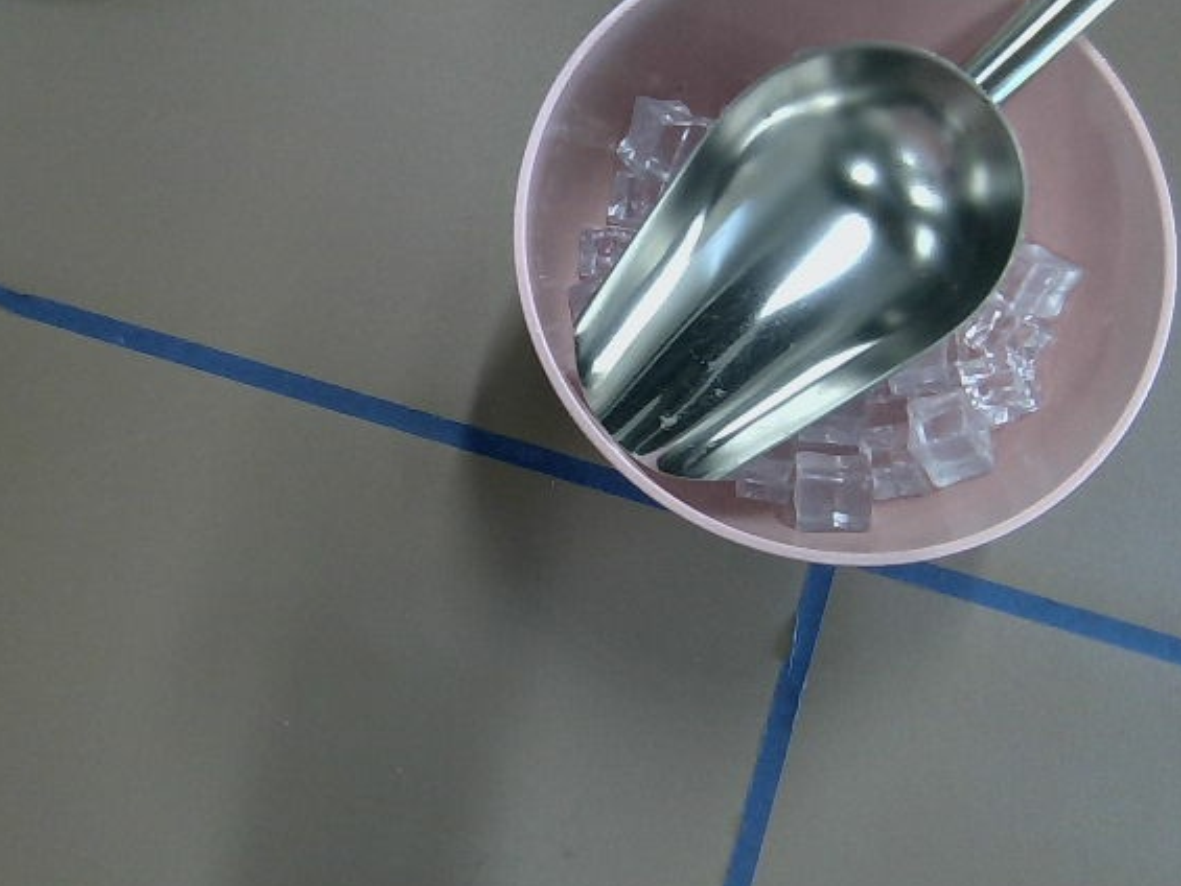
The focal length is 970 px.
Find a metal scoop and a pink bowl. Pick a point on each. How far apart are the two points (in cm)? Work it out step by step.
Metal scoop: pixel (841, 222), depth ≈ 31.0 cm
Pink bowl: pixel (711, 26), depth ≈ 33.2 cm
Offset in the image plane ≈ 8.2 cm
Depth offset = 33.2 - 31.0 = 2.2 cm
Distance = sqrt(offset in the image plane^2 + depth offset^2) = sqrt(8.2^2 + 2.2^2) = 8.5 cm
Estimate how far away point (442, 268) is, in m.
0.390
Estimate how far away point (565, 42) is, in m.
0.403
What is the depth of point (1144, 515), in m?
0.379
